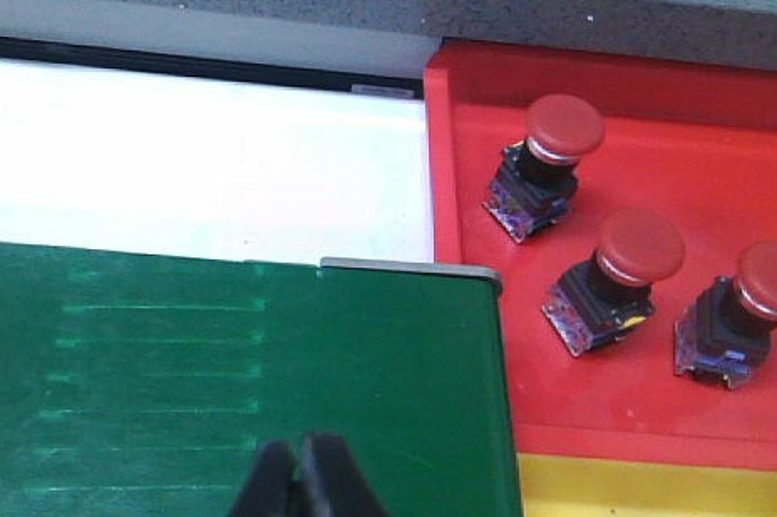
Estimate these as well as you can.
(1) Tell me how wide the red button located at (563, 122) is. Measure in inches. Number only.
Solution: 1.4
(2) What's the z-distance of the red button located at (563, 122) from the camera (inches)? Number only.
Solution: 15.6
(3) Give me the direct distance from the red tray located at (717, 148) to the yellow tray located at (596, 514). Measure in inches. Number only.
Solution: 10.1
